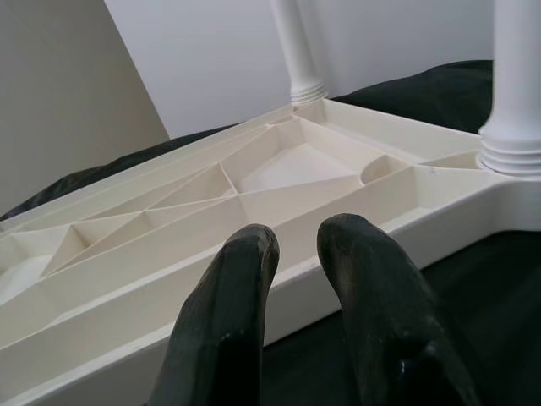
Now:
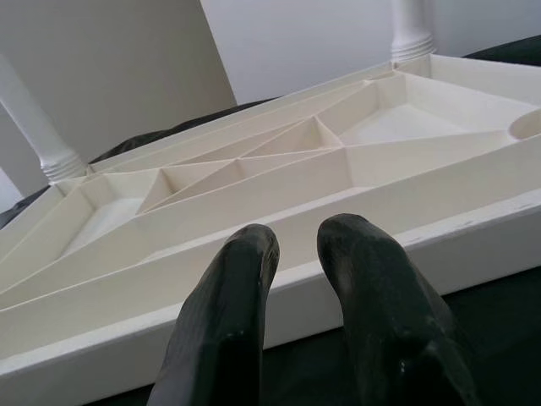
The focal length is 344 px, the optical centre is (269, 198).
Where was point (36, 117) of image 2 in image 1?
out of view
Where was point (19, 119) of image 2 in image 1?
out of view
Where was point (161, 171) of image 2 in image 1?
[72, 227]
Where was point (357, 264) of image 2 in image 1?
on the gripper
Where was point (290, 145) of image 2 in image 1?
[196, 193]
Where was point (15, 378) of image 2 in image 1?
out of view
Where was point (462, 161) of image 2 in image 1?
[313, 214]
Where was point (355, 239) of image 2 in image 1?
on the gripper
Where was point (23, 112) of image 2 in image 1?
out of view
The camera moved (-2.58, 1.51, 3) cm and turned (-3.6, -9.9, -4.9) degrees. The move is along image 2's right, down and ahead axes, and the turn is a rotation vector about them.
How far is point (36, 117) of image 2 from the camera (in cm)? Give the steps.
In image 1: out of view, so can't triangulate
Depth ≈ 40.3 cm
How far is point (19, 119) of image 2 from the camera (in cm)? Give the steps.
In image 1: out of view, so can't triangulate
Depth ≈ 39.2 cm
